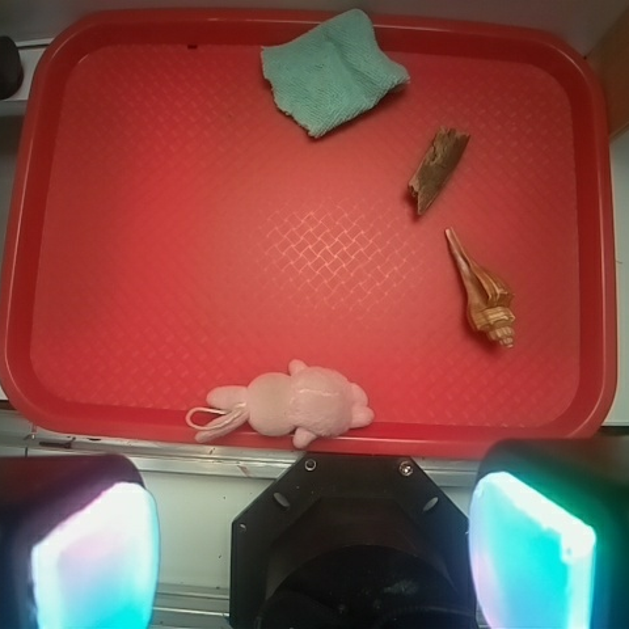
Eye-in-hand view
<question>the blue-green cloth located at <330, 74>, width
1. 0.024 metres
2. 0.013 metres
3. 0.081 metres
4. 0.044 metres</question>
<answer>3</answer>
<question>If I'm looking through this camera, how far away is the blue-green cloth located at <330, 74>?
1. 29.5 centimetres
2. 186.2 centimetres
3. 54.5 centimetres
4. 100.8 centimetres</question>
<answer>1</answer>
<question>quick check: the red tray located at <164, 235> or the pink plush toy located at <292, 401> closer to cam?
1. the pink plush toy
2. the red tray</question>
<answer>1</answer>
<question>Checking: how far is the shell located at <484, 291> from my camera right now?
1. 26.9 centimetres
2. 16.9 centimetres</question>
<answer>1</answer>
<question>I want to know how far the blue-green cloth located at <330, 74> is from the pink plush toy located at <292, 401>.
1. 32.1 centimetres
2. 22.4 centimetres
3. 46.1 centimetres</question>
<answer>2</answer>
